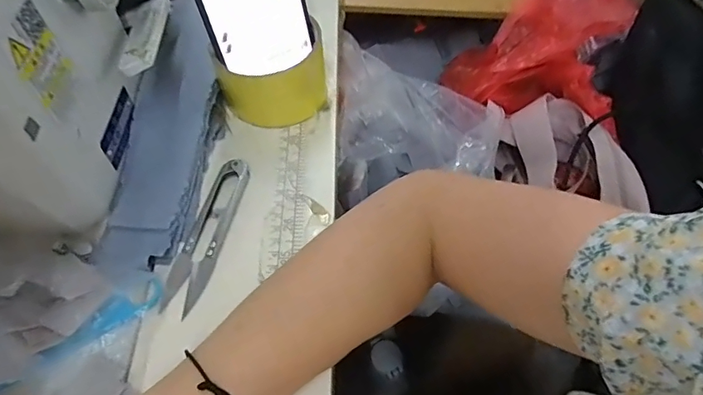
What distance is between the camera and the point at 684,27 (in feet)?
1.740

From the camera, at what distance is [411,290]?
276 mm

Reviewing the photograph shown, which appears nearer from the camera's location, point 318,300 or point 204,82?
point 318,300

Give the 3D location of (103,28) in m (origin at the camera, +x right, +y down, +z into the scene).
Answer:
(-0.170, -0.116, 0.325)

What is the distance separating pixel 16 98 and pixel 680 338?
1.028ft

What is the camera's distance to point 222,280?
315 mm

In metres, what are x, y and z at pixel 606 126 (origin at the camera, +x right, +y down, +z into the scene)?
(0.268, -0.075, 0.500)

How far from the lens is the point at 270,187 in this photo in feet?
1.163

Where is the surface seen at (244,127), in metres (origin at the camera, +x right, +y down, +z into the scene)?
(-0.087, -0.057, 0.388)

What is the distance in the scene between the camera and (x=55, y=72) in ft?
0.895

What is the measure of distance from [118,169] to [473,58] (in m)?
0.394

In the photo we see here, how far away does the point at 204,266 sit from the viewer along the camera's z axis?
1.043 ft

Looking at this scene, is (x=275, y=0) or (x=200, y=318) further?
(x=275, y=0)

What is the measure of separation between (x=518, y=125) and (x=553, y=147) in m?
0.045

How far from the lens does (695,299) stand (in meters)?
0.166

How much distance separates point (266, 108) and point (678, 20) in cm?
47.9

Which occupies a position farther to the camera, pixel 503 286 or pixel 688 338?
pixel 503 286

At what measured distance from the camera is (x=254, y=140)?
0.380 metres

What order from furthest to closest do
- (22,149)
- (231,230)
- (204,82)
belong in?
1. (204,82)
2. (231,230)
3. (22,149)

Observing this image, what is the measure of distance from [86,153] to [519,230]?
0.884ft

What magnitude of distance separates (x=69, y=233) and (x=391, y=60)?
0.408 meters

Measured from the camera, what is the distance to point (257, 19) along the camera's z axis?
35.3 centimetres

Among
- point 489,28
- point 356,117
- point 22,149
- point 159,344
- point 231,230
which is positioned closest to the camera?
point 22,149
